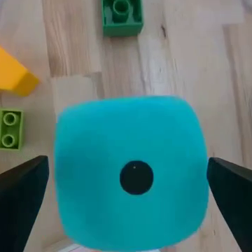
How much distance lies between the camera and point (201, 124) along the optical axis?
20.3cm

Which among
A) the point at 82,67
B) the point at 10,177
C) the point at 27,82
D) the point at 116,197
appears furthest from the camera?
the point at 82,67

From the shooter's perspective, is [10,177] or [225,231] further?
[225,231]

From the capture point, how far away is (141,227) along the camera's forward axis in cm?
10.7

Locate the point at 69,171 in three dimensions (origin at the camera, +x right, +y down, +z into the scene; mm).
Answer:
(-26, 21, 101)

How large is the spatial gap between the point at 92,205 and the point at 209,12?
0.634 ft

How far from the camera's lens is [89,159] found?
4.02 inches

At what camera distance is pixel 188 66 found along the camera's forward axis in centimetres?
20.3

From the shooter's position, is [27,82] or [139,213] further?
[27,82]

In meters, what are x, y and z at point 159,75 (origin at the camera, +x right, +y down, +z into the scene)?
(0.029, -0.043, 0.200)

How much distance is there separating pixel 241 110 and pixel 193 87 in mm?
47

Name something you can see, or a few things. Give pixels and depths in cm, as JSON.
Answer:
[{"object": "cyan die", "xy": [130, 171], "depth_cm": 10.5}]

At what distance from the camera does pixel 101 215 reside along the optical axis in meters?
0.104

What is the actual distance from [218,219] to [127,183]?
0.452ft

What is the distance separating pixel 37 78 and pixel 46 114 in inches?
1.20

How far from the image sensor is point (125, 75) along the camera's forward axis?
0.197 meters

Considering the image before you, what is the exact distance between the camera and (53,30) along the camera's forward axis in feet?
0.627

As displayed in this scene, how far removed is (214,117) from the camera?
0.205 meters
